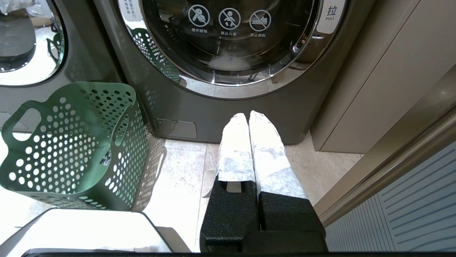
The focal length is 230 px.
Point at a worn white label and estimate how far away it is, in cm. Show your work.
Pixel: (325, 22)
Edge pixels: (321, 13), (340, 18)
Span in the image = √((340 - 321)² + (18 - 13)²) = 20 px
Physical span ≈ 4.8 cm
Distance = focal length · physical span / span in the image = 230 · 4.8 / 20 = 55.2 cm
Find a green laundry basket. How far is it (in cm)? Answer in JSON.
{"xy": [73, 167], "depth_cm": 82.7}
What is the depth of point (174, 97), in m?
0.790
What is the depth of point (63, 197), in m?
0.581
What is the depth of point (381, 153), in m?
0.396
